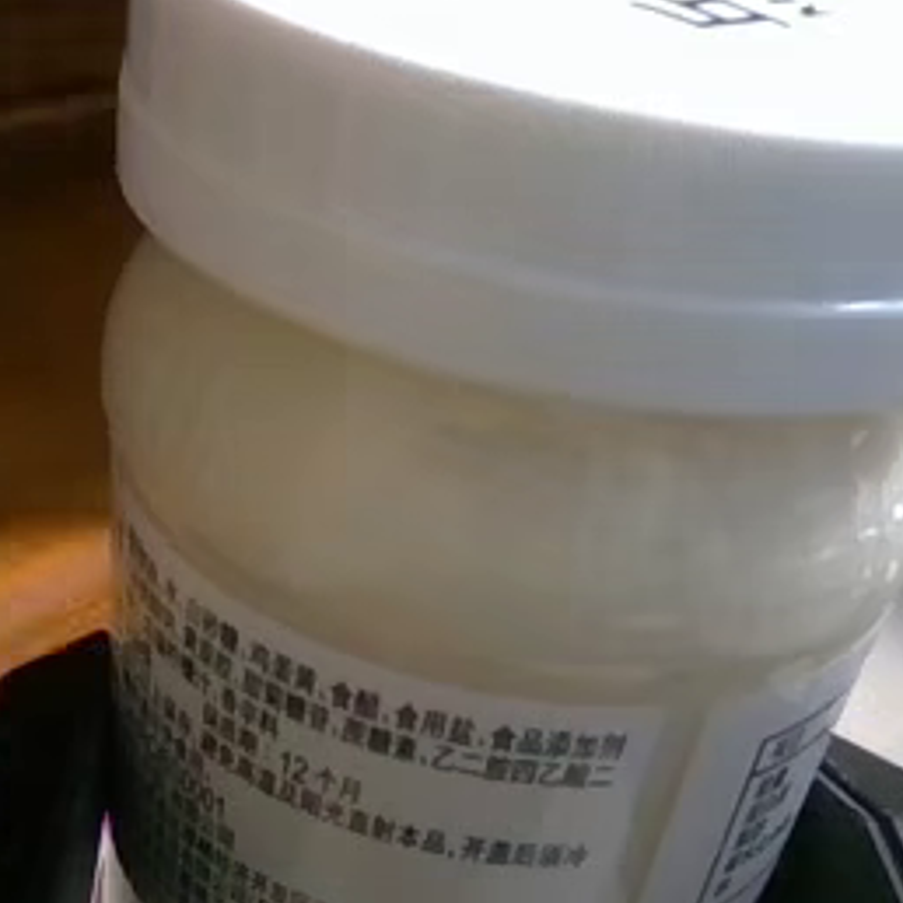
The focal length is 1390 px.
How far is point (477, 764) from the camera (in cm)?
7.6
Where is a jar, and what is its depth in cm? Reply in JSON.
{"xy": [593, 222], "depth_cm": 5.9}
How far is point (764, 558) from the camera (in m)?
0.072
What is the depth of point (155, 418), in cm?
7.8
